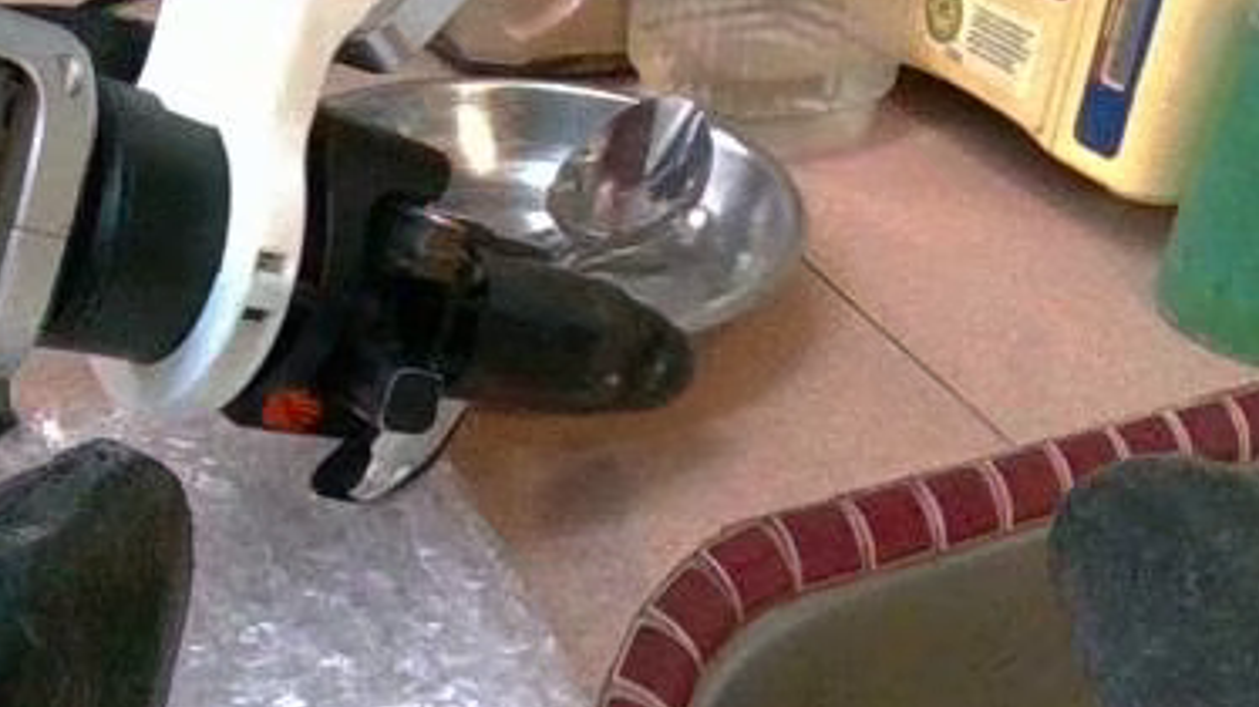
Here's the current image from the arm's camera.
The physical width of the spoon comes out to 5cm.
The range from the camera to the spoon is 39cm.
